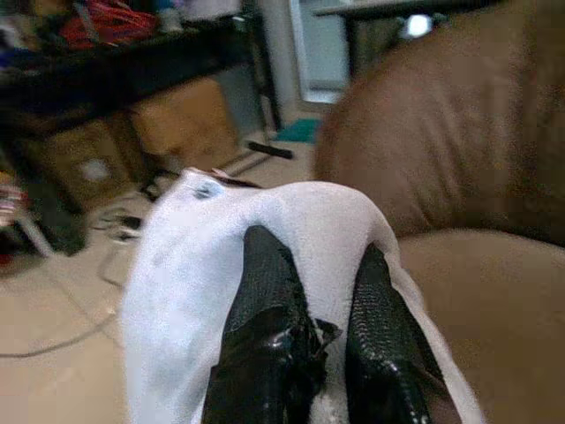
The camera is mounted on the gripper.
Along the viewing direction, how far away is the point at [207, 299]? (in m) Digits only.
0.106
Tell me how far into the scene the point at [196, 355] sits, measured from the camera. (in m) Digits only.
0.103
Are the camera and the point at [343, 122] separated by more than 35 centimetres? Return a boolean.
True
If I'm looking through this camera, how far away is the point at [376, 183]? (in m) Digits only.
0.580
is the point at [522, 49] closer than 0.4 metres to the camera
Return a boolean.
False
